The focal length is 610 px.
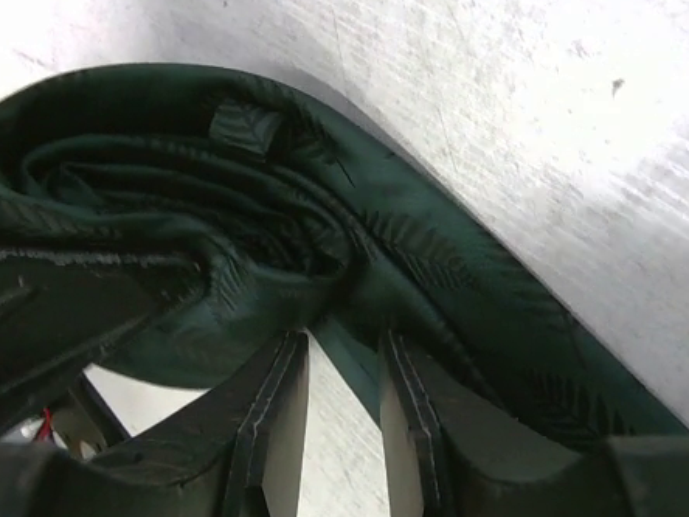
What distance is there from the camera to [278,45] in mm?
153

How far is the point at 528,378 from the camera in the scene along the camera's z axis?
128 millimetres

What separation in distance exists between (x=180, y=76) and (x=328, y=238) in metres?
0.05

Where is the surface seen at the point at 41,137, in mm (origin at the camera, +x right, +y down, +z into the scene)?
(-70, -28, 139)

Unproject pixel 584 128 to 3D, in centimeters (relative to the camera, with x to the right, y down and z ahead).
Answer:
(4.2, -2.3, 10.6)

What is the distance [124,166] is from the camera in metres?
0.14

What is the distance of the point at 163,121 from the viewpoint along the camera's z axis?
146mm

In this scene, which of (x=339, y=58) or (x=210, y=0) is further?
(x=210, y=0)

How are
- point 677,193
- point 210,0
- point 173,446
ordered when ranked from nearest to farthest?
point 173,446 → point 677,193 → point 210,0

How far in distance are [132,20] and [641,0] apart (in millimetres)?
159

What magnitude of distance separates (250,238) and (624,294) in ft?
0.26

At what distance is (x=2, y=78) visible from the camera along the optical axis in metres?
0.29

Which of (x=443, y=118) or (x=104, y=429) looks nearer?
(x=443, y=118)

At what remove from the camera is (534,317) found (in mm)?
123

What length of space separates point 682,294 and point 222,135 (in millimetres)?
101

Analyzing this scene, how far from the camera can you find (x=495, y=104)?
4.59 inches

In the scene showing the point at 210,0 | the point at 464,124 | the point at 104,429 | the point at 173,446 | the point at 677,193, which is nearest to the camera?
the point at 173,446

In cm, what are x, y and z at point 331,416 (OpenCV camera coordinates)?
(-0.4, 4.9, 18.8)

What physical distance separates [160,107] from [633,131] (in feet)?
0.34

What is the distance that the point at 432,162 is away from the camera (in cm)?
13.2

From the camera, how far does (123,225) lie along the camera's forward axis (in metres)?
0.13

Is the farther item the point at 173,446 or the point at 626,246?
the point at 626,246

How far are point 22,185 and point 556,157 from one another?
11.1 cm
